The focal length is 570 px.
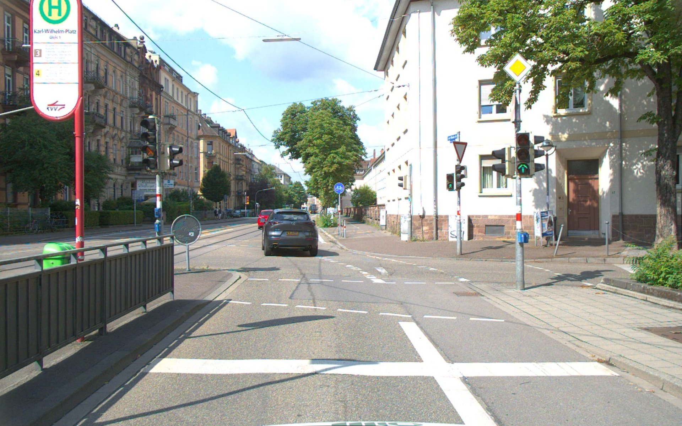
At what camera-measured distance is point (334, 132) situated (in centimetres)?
5353

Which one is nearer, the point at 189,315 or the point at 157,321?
the point at 157,321

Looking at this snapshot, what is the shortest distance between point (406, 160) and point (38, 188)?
24405mm

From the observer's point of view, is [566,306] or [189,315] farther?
[566,306]

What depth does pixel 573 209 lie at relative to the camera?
23.5 metres

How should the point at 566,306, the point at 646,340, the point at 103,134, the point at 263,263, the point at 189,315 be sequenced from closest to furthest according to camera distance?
the point at 646,340 < the point at 189,315 < the point at 566,306 < the point at 263,263 < the point at 103,134

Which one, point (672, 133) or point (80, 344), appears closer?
point (80, 344)

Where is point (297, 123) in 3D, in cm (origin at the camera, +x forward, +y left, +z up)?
(6172, 532, 881)

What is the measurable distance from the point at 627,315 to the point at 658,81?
12186 millimetres

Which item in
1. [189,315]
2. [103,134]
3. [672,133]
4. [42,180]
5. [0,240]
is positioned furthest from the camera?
[103,134]

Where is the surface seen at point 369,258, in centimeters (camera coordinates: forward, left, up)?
(1837, -72, -150)

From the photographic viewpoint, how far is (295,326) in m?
7.72

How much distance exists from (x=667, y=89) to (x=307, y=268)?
40.6ft

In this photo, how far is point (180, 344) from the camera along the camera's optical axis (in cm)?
652

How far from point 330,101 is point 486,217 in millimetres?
43838

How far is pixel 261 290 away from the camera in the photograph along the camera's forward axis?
11046 mm

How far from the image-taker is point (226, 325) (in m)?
7.68

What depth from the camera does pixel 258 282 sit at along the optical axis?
1233 cm

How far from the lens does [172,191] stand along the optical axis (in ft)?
233

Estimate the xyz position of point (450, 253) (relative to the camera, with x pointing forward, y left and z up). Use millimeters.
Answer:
(20347, -3679, -1486)

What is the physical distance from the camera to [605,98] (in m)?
22.3

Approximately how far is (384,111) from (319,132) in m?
16.9

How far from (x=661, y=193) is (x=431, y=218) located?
924 centimetres
